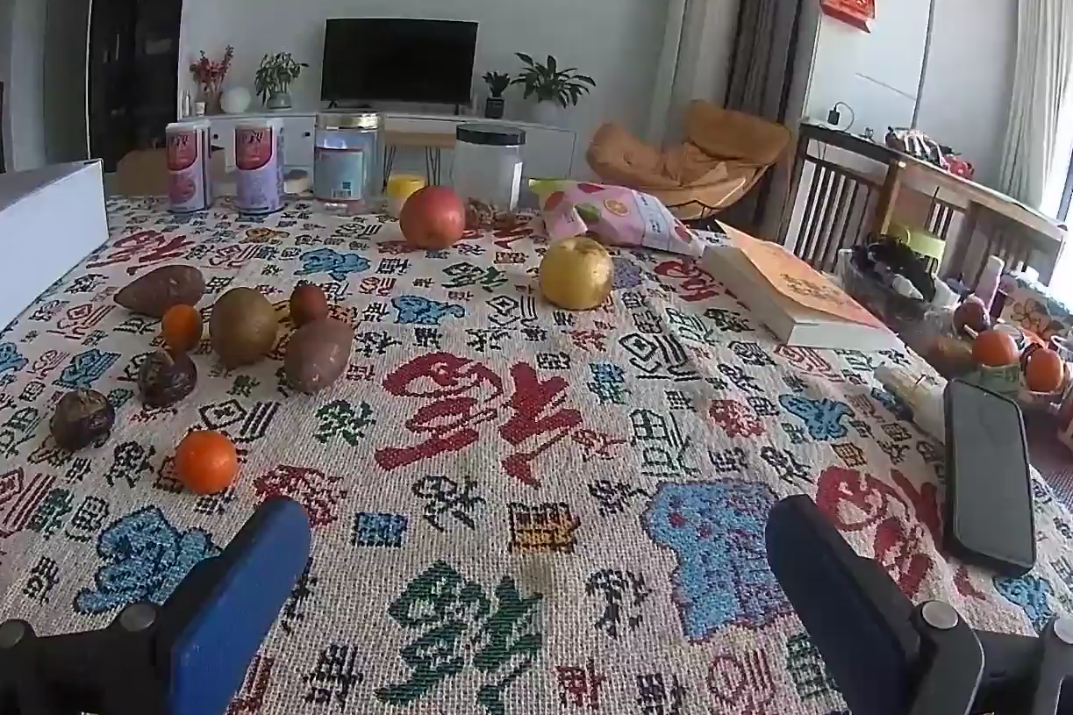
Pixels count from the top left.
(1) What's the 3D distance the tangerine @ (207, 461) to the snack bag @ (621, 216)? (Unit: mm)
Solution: Roughly 512 mm
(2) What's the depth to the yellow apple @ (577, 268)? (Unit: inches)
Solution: Roughly 17.4 in
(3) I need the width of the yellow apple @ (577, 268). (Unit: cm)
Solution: Roughly 6.2 cm
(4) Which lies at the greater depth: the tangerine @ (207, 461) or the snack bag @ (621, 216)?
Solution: The snack bag
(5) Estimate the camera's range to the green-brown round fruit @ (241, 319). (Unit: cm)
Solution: Roughly 30.8 cm
